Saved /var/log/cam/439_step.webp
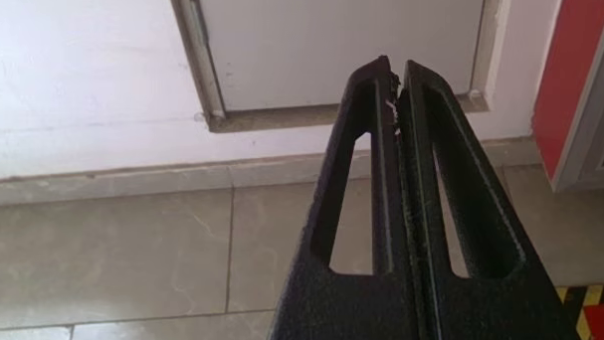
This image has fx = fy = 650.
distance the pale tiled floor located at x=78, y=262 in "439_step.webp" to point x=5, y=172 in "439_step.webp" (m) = 0.26
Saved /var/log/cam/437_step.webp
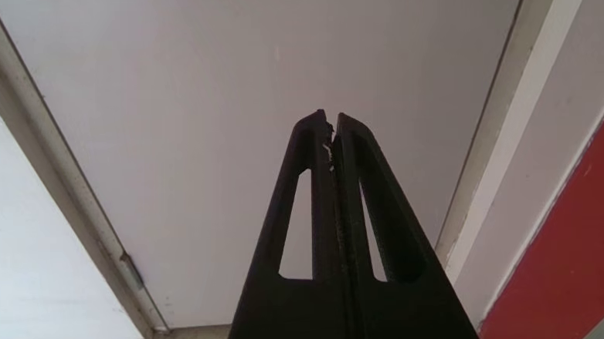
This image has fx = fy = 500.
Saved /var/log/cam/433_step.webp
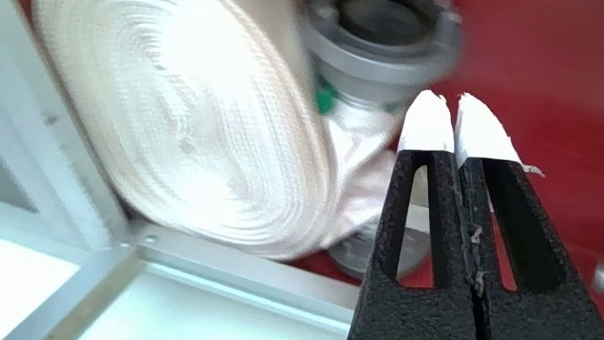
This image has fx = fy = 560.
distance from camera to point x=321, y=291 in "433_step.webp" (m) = 0.48
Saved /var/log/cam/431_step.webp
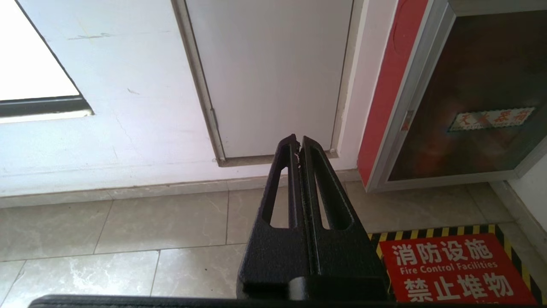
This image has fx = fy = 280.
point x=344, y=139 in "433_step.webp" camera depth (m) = 0.39
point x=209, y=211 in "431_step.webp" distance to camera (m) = 1.39
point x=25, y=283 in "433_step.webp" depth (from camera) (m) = 0.60
